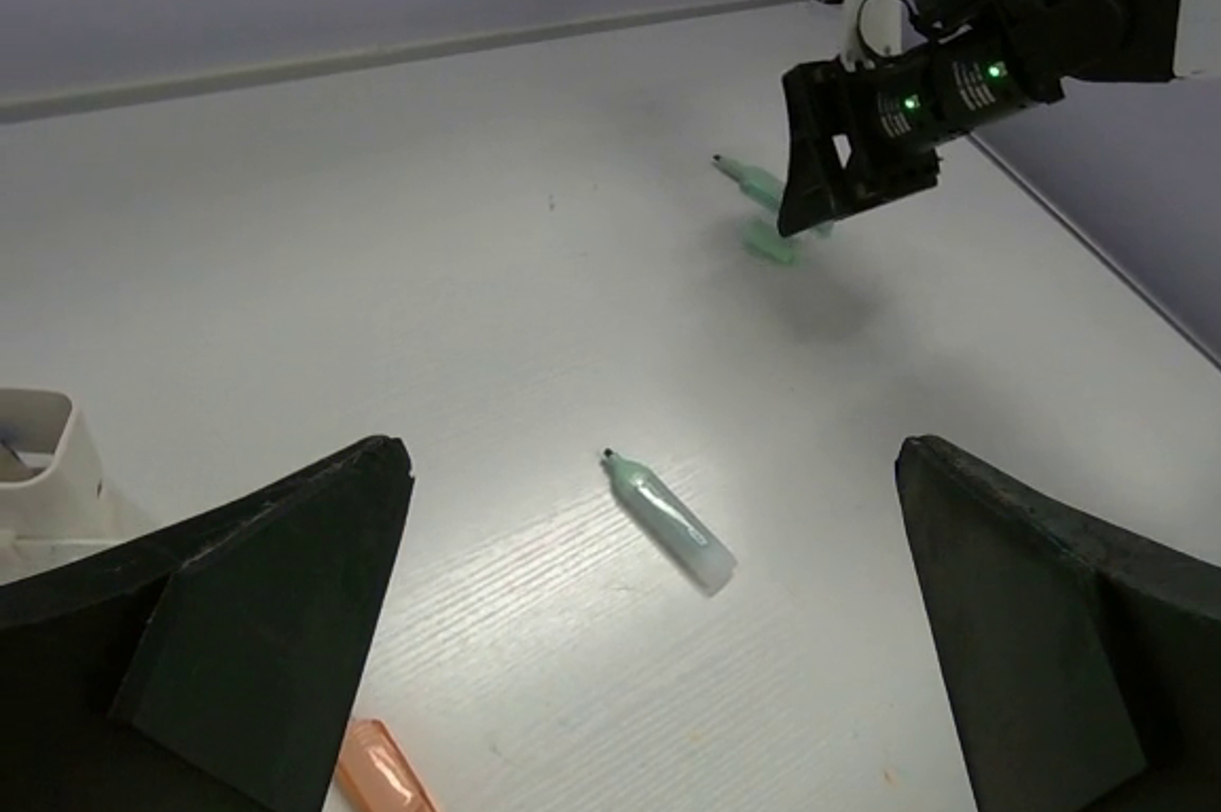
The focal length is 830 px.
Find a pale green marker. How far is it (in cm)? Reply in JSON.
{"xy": [657, 508], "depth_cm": 48.2}
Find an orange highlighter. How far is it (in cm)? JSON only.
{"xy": [377, 781], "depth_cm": 36.1}
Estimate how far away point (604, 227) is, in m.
0.615
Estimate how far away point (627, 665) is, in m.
0.432
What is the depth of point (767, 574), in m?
0.484
